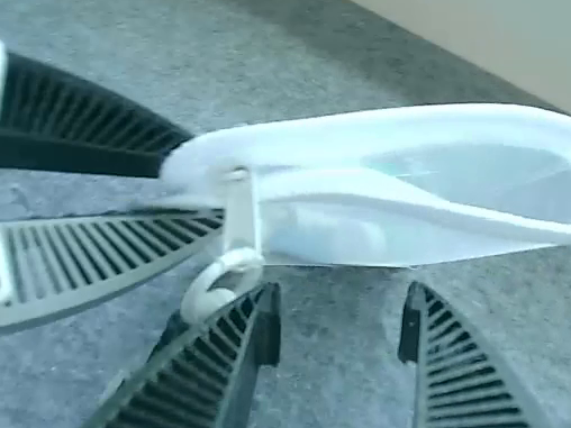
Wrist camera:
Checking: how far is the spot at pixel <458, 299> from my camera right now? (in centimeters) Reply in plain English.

Looking through the camera, the spot at pixel <458, 299> is about 31 cm away.

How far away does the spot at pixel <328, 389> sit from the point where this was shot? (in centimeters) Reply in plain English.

From the viewpoint of this photo, the spot at pixel <328, 389> is 27 cm away.

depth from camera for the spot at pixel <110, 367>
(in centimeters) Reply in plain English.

The spot at pixel <110, 367> sits 27 cm from the camera.

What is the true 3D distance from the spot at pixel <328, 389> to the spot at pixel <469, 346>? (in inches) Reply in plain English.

The segment joining the spot at pixel <328, 389> and the spot at pixel <469, 346> has a length of 7 in.

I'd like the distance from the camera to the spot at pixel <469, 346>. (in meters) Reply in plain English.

The spot at pixel <469, 346> appears at a camera distance of 0.10 m.

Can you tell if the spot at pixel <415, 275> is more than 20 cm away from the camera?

yes

